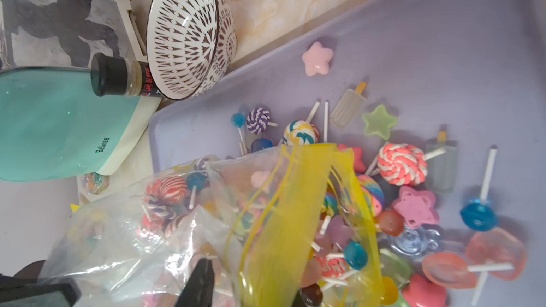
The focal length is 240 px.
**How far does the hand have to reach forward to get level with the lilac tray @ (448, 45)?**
Around 9.1 cm

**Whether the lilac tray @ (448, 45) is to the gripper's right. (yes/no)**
Yes

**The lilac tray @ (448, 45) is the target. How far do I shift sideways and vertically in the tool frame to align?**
12.6 cm to the right; 7.0 cm up

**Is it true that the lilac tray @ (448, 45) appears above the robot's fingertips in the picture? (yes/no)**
Yes

